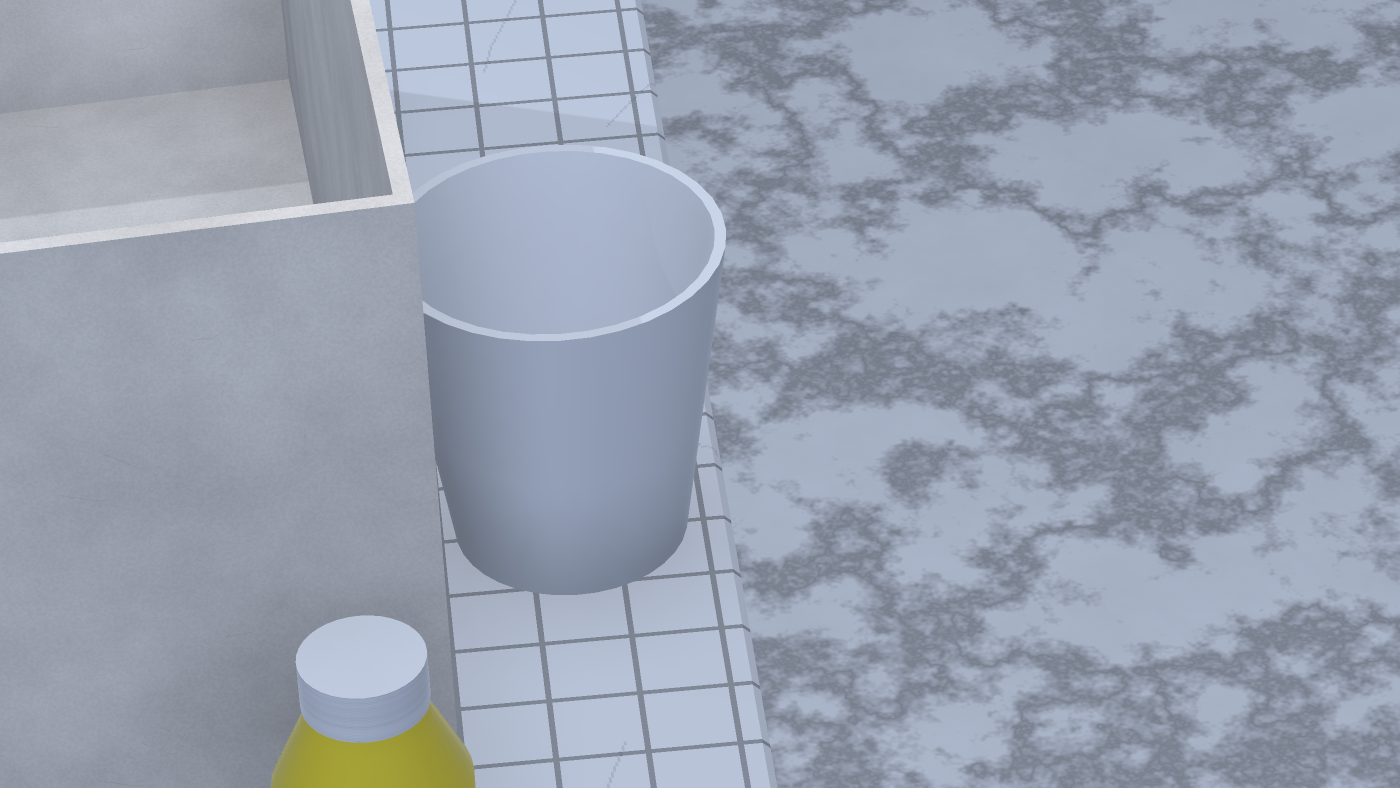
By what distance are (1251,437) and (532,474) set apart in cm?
150.0

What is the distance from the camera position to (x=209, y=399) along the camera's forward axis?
118.7 centimetres

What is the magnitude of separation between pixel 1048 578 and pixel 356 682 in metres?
1.572

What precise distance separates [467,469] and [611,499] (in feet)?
0.127

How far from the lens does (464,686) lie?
1375mm

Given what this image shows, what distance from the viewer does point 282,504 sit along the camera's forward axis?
3.961ft

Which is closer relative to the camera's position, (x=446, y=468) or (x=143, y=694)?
(x=143, y=694)

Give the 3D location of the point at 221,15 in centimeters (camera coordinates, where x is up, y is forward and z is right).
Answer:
(11.5, 159.2, -14.5)

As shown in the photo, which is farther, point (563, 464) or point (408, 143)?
point (408, 143)

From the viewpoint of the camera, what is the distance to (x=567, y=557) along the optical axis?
1.394 metres

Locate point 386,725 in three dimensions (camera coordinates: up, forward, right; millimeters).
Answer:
(-75, 1193, -71)

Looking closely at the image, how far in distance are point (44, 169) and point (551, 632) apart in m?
0.273

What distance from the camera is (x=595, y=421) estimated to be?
1.360 meters

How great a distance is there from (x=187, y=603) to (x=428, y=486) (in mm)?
63

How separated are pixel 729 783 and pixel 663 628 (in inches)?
2.59

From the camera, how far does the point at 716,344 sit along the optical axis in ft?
9.580

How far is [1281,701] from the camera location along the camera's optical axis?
8.710 ft

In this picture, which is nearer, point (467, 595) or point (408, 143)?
point (467, 595)

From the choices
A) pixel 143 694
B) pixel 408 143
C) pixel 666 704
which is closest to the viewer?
pixel 143 694

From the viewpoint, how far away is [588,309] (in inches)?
56.29

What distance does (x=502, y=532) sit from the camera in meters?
1.393

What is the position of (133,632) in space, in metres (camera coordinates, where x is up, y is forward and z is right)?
(-0.055, 1.222, -0.132)

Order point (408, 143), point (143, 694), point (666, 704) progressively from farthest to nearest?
point (408, 143) → point (666, 704) → point (143, 694)
